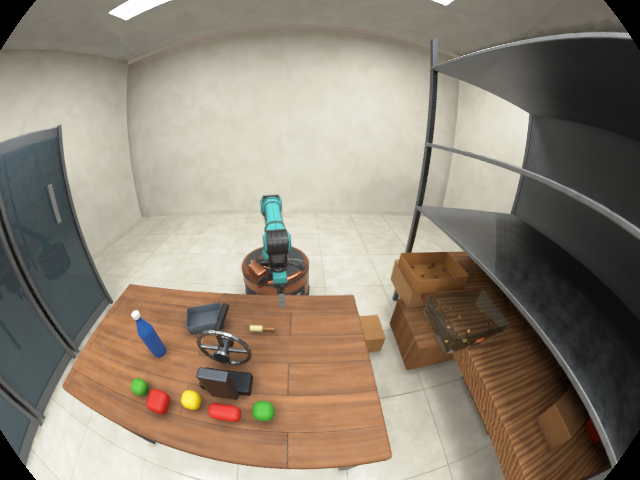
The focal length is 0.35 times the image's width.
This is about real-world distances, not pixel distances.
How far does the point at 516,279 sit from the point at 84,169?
4.978m

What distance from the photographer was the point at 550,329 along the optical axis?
1.592 ft

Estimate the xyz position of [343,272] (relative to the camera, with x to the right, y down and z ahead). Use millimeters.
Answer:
(268, 370, 2527)

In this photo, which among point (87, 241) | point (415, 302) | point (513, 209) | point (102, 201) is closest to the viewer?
point (415, 302)

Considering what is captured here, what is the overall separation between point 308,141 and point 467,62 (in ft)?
9.687

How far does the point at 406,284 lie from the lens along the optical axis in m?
1.624

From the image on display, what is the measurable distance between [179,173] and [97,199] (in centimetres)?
168.1

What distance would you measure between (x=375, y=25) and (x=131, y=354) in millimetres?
4438

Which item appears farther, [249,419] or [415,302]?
[415,302]

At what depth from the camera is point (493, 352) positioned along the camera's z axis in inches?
34.89

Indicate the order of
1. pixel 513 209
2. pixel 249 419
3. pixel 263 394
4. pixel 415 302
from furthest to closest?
1. pixel 513 209
2. pixel 415 302
3. pixel 263 394
4. pixel 249 419

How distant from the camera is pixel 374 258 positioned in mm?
2809

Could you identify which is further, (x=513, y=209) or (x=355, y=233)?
(x=355, y=233)

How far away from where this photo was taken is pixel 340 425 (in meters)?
0.506

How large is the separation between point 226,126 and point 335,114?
1859 mm

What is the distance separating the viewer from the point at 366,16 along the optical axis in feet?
6.585

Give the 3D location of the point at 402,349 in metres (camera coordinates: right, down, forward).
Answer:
(0.631, 0.838, 1.495)

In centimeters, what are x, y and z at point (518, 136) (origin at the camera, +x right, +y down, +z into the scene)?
(262.2, -136.7, 190.3)

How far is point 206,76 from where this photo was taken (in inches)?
109.22

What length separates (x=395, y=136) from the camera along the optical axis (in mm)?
3511

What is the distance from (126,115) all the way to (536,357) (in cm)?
624.9

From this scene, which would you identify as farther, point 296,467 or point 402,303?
point 402,303

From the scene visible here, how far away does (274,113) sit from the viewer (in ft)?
10.620
